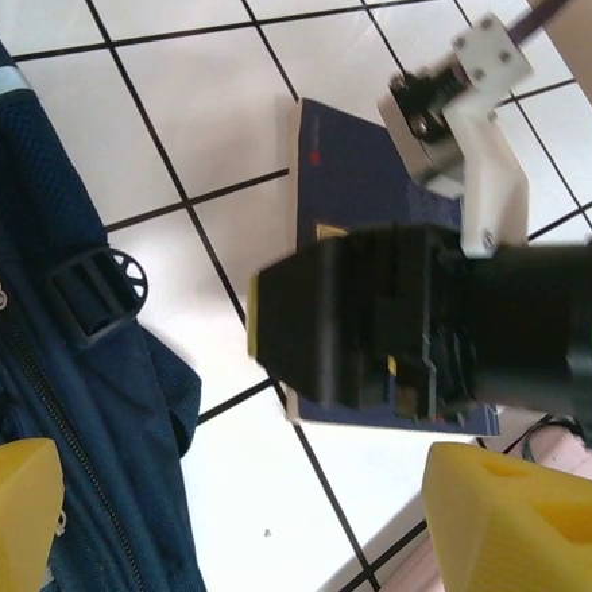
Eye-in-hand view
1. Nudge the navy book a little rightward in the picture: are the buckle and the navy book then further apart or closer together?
further apart
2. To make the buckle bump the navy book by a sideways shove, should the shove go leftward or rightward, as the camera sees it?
rightward
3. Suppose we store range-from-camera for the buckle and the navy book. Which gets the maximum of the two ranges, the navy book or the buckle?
the navy book
